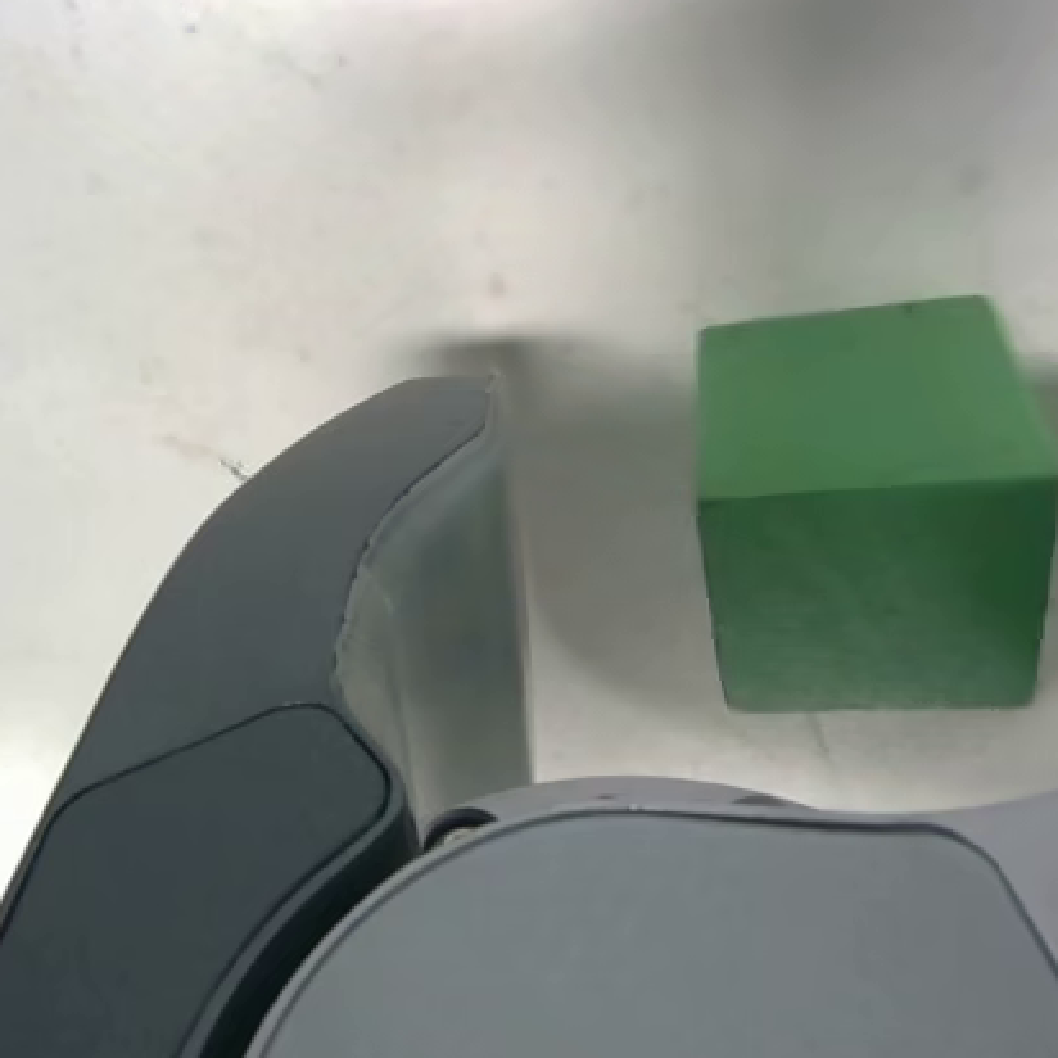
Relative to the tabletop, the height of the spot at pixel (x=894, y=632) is 39 mm.
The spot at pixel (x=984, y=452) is 33 mm above the tabletop.
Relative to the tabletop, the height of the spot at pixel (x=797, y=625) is 39 mm.
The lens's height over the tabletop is 131 mm.
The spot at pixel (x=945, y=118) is 0 mm above the tabletop.
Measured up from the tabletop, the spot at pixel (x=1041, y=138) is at 0 mm.
